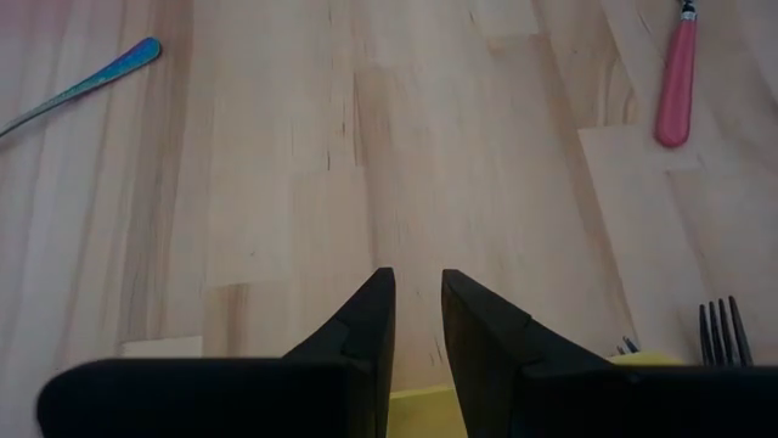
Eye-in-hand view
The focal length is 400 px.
Question: How far should I advance the hand so its fingertips are level with the iridescent-tined blue fork near column 147, row 50? Measure in cm. Roughly is fine. Number only.
Answer: 19

Question: how far do the fingers have to go forward to get to the black fork near column 725, row 353
Measure in cm. Roughly is fine. Number only.
Answer: 7

Question: How far is the black fork near column 725, row 353 laterally from where the fingertips are? Measure in cm. Roughly is fine. Number only. Use signs: + is right.
Answer: +16

Question: what correction lines the end effector up with the iridescent-tined blue fork near column 147, row 50? horizontal and vertical
Measure in cm. Roughly is fine. Number only. Positive means right and down.
Answer: -18, -8

Question: What's the image-vertical offset of the black fork near column 725, row 353 from the gripper's line in the wrist camera? Measure in cm. Roughly is fine. Number only. Positive means down.
Answer: +8

